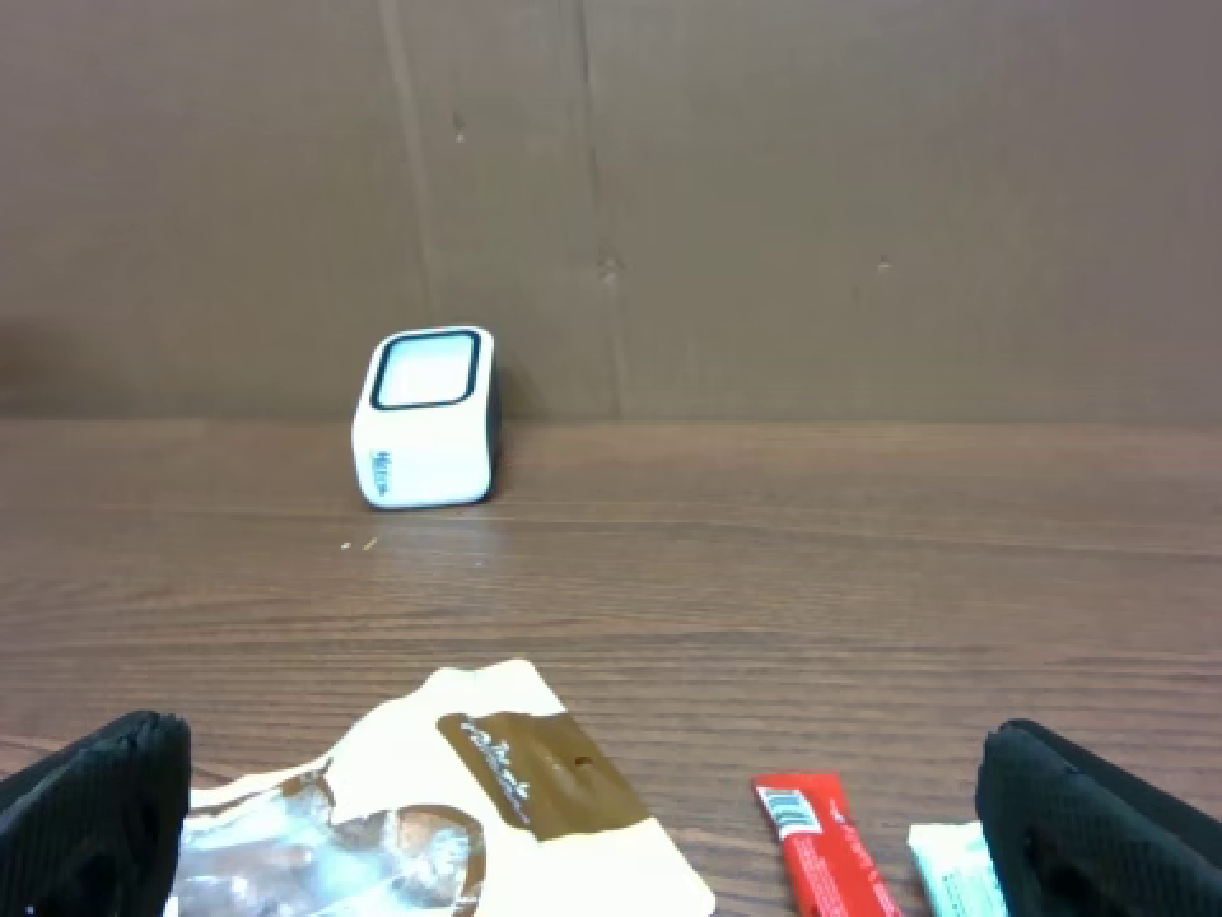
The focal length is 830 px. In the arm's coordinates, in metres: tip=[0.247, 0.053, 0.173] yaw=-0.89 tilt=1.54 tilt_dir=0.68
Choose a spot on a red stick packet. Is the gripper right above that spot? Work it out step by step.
Red stick packet: pixel (836, 877)
Spot straight below the gripper: below the picture
Error right in the picture ≈ 0.063 m
Error up in the picture ≈ 0.110 m
Picture right, in the arm's axes = (cos(yaw), sin(yaw)) = (cos(-0.89), sin(-0.89)) = (0.629, -0.777)
Picture up, in the arm's axes = (-sin(yaw), cos(yaw)) = (0.777, 0.629)
Move = error right × picture right + error up × picture up = 0.063 × (0.629, -0.777) + 0.110 × (0.777, 0.629) = (0.125, 0.020) m
Target = tip + move = (0.247, 0.053) + (0.125, 0.020) = (0.372, 0.073) m
Distance to move = √(0.125² + 0.020²) = 0.127 m
Lined up (within 0.02 m)? 0.127 ≥ 0.02, so no
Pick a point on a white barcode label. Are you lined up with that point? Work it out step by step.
White barcode label: pixel (790, 811)
Spot straight below the gripper: below the picture
Error right in the picture ≈ 0.055 m
Error up in the picture ≈ 0.143 m
Picture right, in the arm's axes = (cos(yaw), sin(yaw)) = (cos(-0.89), sin(-0.89)) = (0.629, -0.777)
Picture up, in the arm's axes = (-sin(yaw), cos(yaw)) = (0.777, 0.629)
Move = error right × picture right + error up × picture up = 0.055 × (0.629, -0.777) + 0.143 × (0.777, 0.629) = (0.146, 0.047) m
Target = tip + move = (0.247, 0.053) + (0.146, 0.047) = (0.393, 0.100) m
Distance to move = √(0.146² + 0.047²) = 0.153 m
Lined up (within 0.02 m)? 0.153 ≥ 0.02, so no
